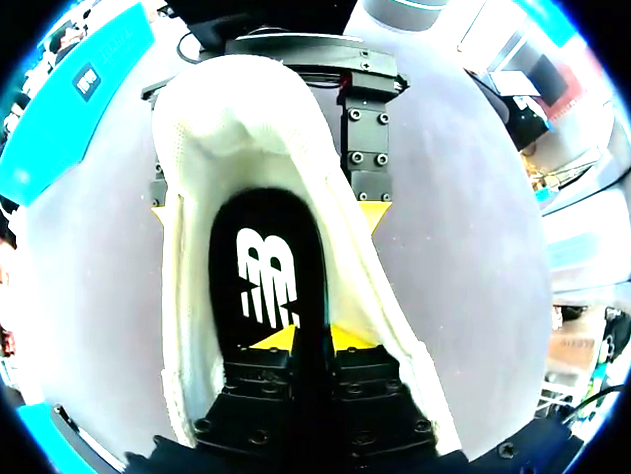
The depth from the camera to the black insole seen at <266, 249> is 4.3 inches.
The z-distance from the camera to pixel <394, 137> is 7.1 inches.
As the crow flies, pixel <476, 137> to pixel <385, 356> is 11.1 inches.
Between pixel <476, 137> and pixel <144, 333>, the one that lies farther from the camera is pixel <476, 137>.
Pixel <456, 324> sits 5.7 inches from the camera.
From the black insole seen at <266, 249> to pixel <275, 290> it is 0.8 inches.
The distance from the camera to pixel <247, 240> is 4.2 inches.
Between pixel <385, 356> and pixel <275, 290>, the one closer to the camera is pixel <385, 356>.
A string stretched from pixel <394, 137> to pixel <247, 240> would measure 6.4 inches.
